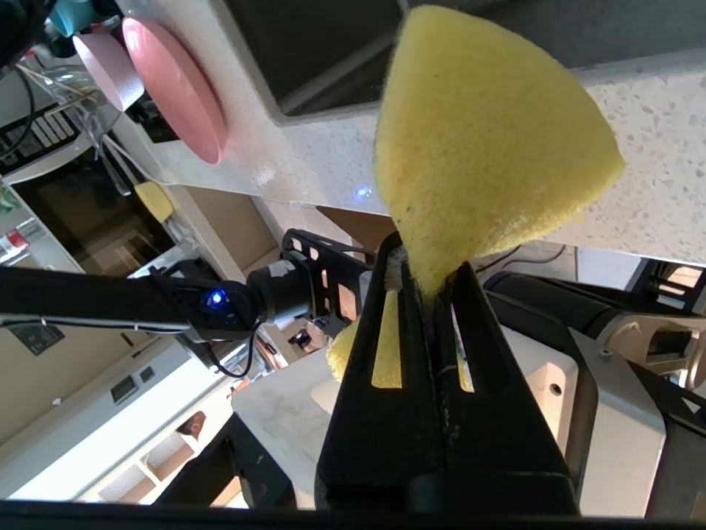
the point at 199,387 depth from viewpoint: 3.58 m
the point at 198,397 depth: 3.58 m
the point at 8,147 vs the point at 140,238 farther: The point at 140,238
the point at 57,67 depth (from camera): 1.04 m
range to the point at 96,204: 1.42 m
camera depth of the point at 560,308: 0.52 m
